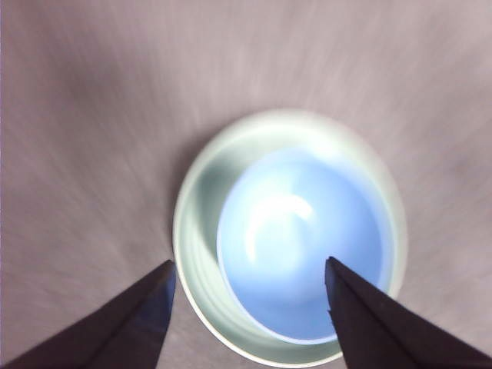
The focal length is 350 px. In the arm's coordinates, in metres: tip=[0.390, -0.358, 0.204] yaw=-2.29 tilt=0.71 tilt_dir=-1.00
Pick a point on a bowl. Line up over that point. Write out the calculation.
Bowl: at (300, 239)
Going straight down, the gripper lands at: (205, 286)
Error right in the picture ≈ 0.084 m
Error up in the picture ≈ 0.042 m
Picture right, in the arm's axes = (cos(yaw), sin(yaw)) = (cos(-2.29), sin(-2.29)) = (-0.659, -0.752)
Picture up, in the arm's axes = (-sin(yaw), cos(yaw)) = (0.752, -0.659)
Move = error right * picture right + error up * picture up = 0.084 * (-0.659, -0.752) + 0.042 * (0.752, -0.659) = (-0.024, -0.091) m
Goal = tip + move = (0.390, -0.358) + (-0.024, -0.091) = (0.366, -0.449) m
Length of the move = sqrt((-0.024)^2 + (-0.091)^2) = 0.094 m
Already lined up (within 0.02 m)? 0.094 >= 0.02, so no
